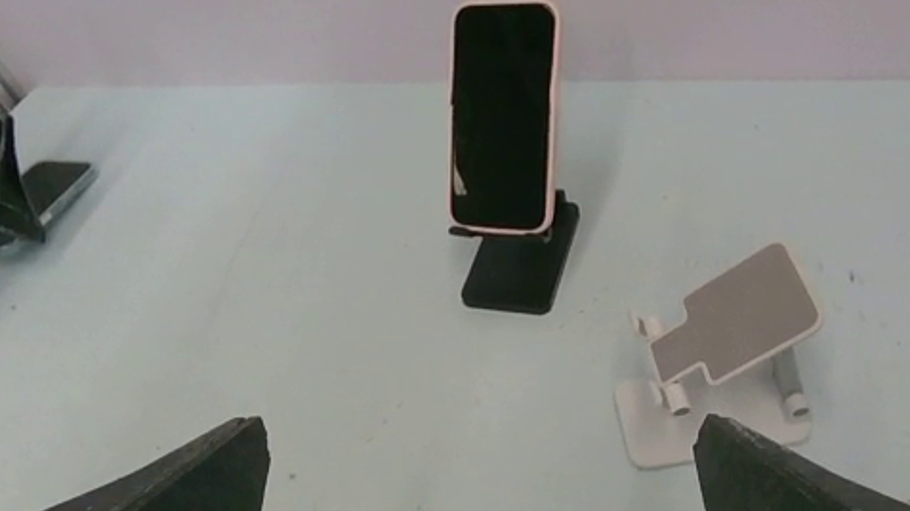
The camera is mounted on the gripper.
In 3D, how far are the fingertips from the black stand at (517, 267)? Answer in centimeters.
Close to 42.9 centimeters.
In 3D, how far are the fingertips from the white phone stand at (725, 363)? Answer in centimeters.
Close to 26.8 centimeters.
In 3D, how far are the fingertips from the pink-cased phone at (487, 229)? Answer in centimeters.
Close to 38.4 centimeters.
